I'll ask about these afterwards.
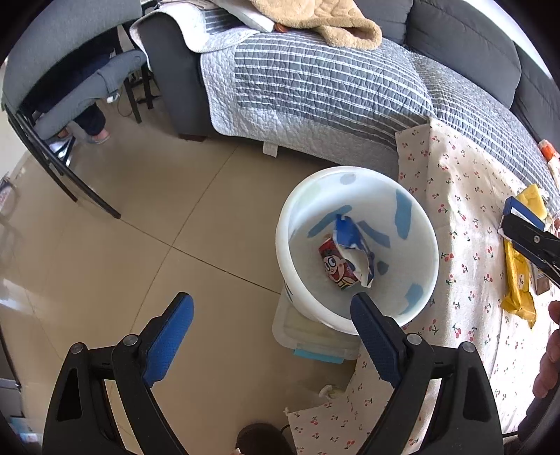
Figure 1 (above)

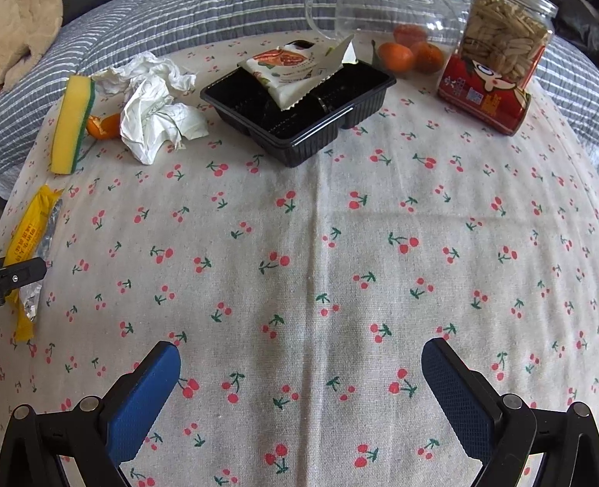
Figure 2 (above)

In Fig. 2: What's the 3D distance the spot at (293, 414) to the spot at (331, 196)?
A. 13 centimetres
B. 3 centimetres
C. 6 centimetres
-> A
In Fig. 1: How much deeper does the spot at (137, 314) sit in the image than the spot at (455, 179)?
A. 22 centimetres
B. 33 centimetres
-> A
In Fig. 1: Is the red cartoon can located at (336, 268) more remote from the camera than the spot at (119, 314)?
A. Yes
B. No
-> B
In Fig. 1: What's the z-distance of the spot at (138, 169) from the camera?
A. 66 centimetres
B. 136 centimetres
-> A
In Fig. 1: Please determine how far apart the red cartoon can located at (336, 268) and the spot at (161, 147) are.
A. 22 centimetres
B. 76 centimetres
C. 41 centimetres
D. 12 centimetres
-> B
